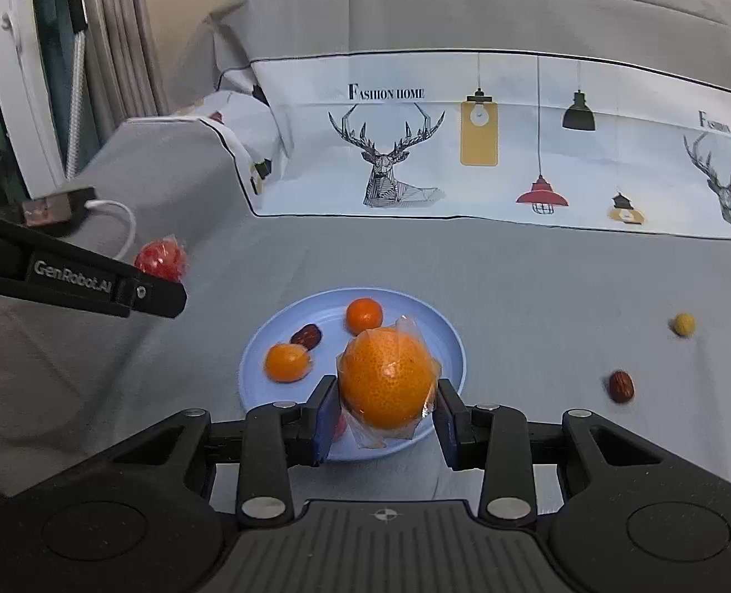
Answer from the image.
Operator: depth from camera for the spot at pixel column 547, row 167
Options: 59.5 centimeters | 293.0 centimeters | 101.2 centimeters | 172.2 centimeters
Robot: 59.5 centimeters
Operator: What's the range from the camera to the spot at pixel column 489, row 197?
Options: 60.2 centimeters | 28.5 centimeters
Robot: 60.2 centimeters
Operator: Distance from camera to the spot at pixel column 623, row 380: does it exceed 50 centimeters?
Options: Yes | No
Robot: No
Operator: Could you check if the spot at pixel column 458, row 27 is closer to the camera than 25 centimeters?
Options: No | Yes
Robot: No
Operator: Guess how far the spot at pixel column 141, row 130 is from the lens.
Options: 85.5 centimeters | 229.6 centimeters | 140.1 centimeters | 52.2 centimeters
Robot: 52.2 centimeters
